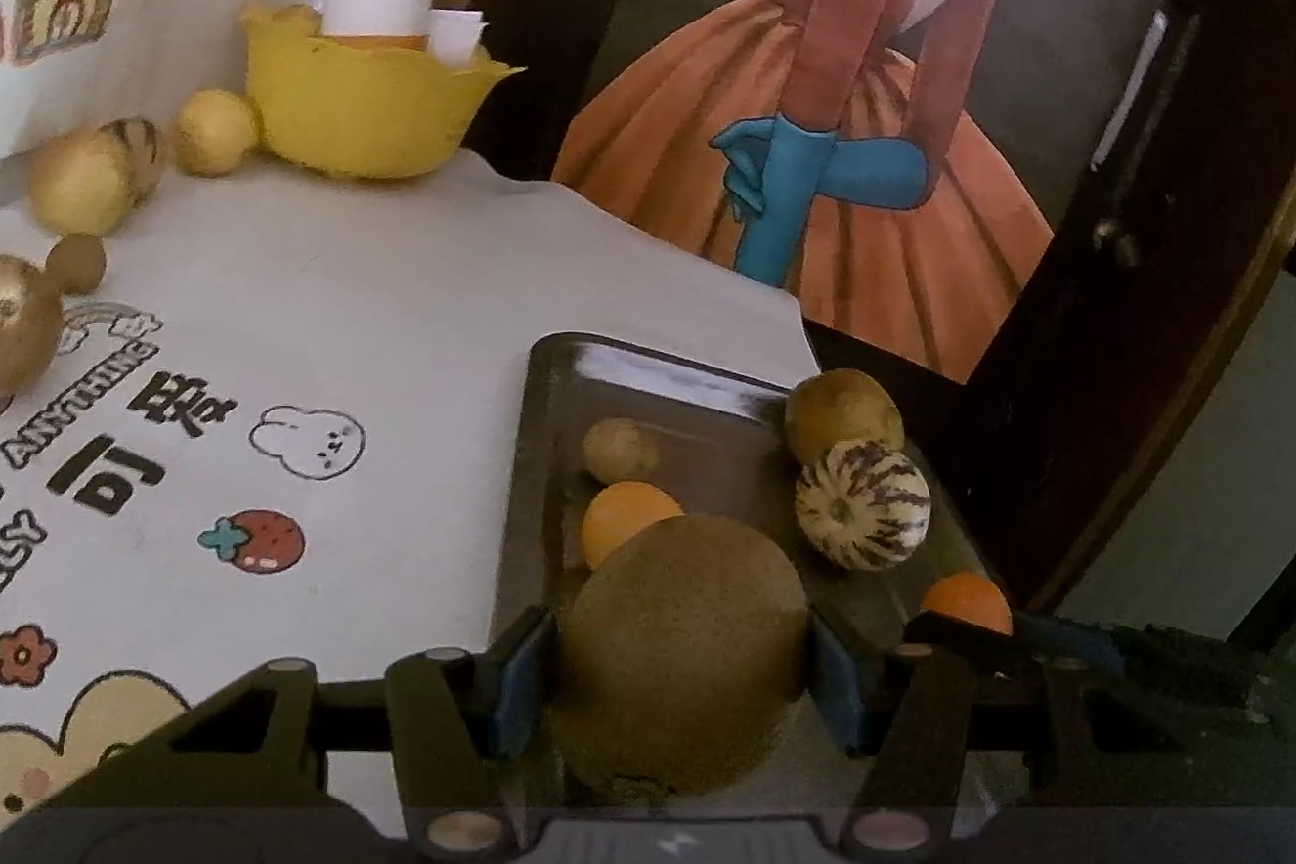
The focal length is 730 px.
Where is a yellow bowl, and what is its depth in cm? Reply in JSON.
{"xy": [337, 108], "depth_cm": 38.1}
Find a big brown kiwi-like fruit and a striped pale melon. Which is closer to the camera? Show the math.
Big brown kiwi-like fruit: at (679, 647), depth ~ 13.0 cm
Striped pale melon: at (864, 506), depth ~ 25.5 cm
Compare the depths: 13.0 < 25.5
Answer: big brown kiwi-like fruit
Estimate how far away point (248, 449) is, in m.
0.207
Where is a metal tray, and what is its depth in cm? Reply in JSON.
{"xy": [728, 461], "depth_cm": 31.8}
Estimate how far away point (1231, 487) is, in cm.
59.6
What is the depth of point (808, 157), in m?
0.773
